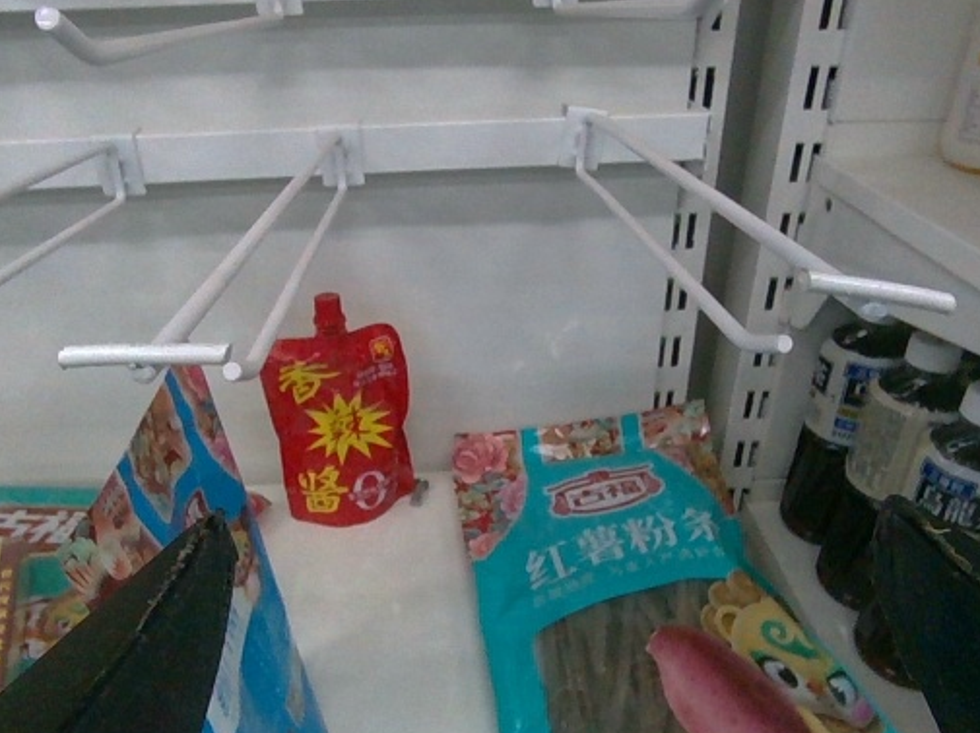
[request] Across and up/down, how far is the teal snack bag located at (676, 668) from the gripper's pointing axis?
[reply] The sideways and vertical offset from the gripper's axis to the teal snack bag located at (676, 668) is 9.3 cm to the right and 26.1 cm down.
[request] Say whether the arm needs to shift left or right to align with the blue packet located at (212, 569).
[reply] I'm going with left.
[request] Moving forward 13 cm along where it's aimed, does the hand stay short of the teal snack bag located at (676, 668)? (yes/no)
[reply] Yes.
